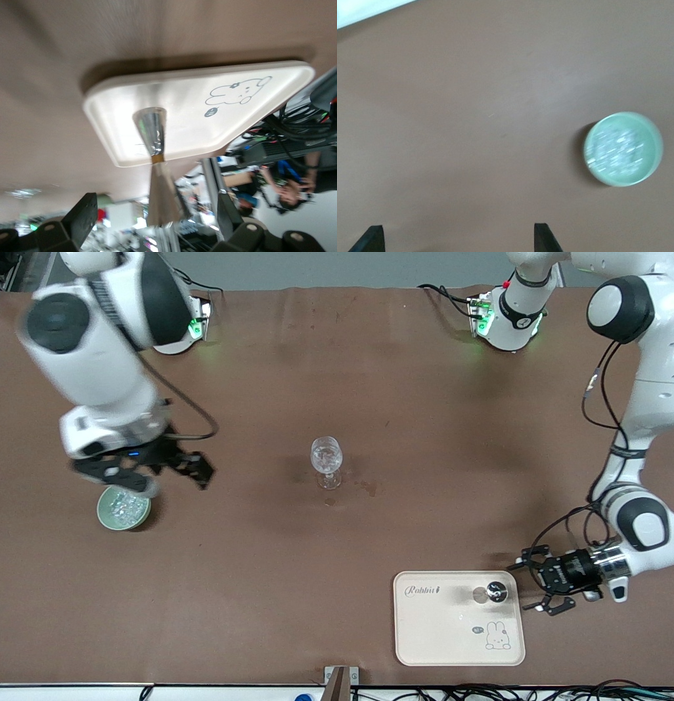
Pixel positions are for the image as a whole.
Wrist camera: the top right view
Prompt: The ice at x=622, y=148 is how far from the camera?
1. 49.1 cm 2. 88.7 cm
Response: 1.

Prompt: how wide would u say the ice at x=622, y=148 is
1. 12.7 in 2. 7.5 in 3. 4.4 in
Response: 3.

